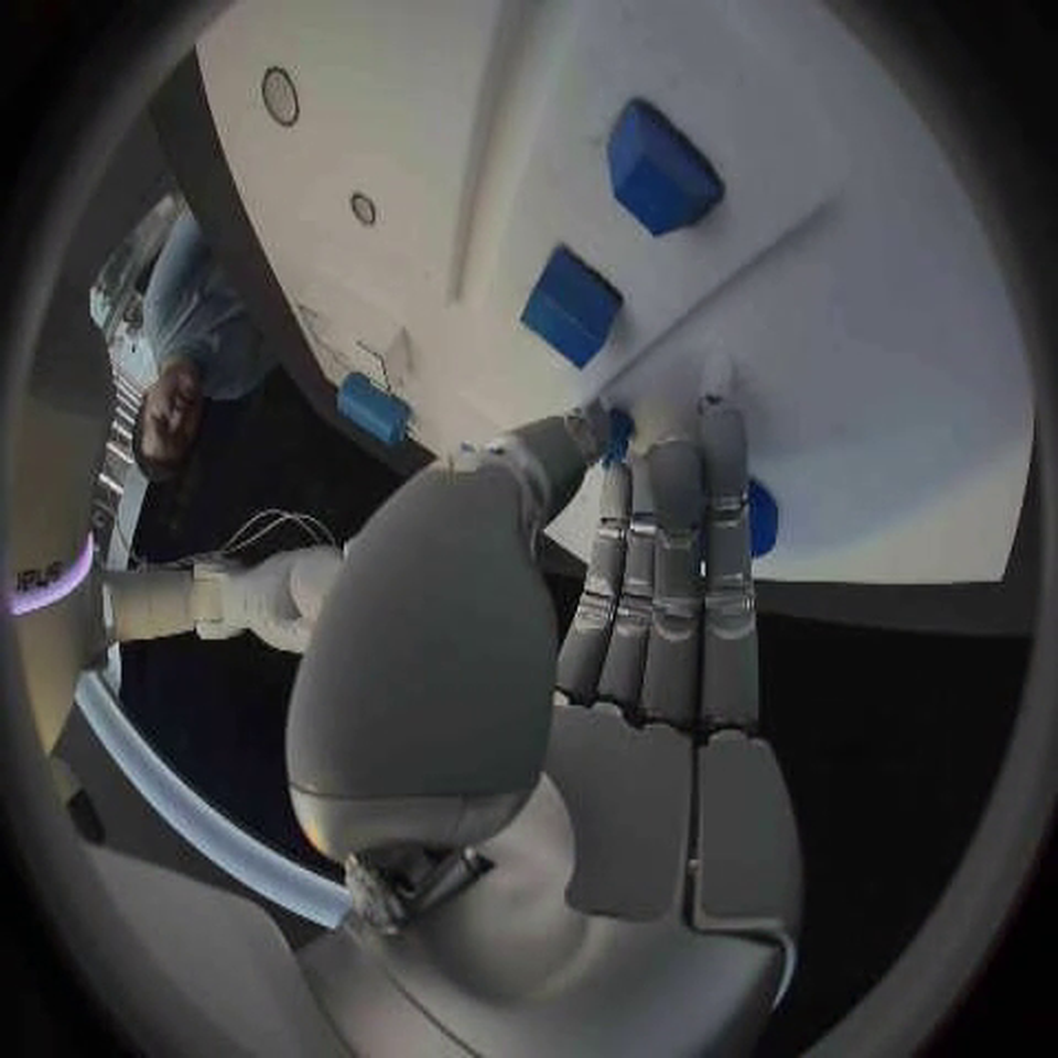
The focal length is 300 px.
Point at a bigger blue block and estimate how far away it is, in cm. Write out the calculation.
Pixel: (571, 307)
Endpoints: (538, 281), (607, 336)
Size in pixels = sqrt((607 - 538)^2 + (336 - 281)^2) = 88 px
Real size ≈ 2.0 cm
Distance = focal length * real size / size in pixels = 300 * 2.0 / 88 = 6.8 cm
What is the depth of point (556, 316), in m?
0.066
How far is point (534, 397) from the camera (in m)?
0.136
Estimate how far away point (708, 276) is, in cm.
5.2
